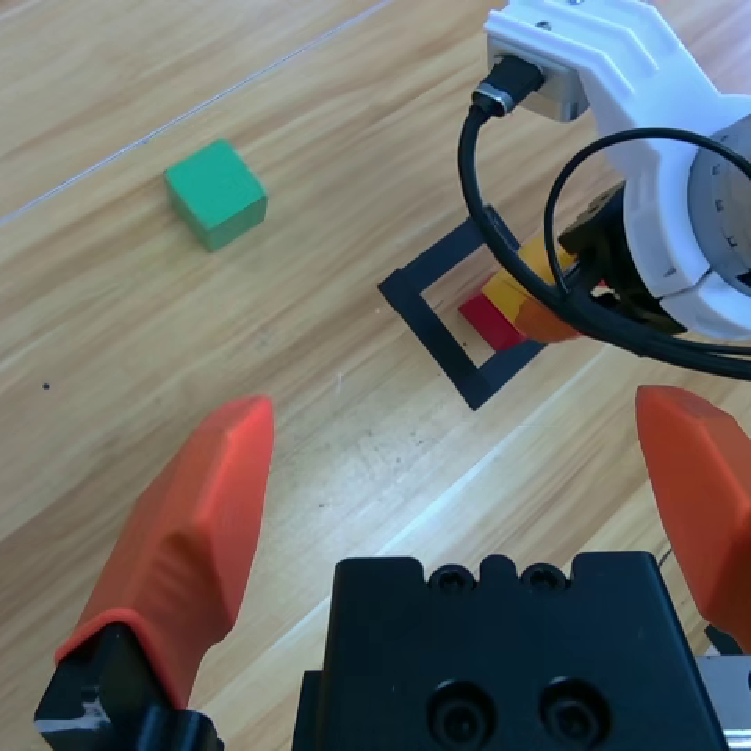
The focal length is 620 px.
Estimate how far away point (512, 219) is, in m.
0.430
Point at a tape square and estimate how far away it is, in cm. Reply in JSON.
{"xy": [423, 309], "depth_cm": 40.4}
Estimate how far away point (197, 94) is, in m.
0.380
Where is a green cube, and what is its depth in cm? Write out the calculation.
Location: (218, 191)
Edges: (192, 156), (241, 232)
Size in pixels = sqrt((241 - 192)^2 + (232 - 156)^2) = 90 px
True size ≈ 4.8 cm
Depth = focal length * true size / size in pixels = 620 * 4.8 / 90 = 33.1 cm
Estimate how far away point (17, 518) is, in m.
0.327
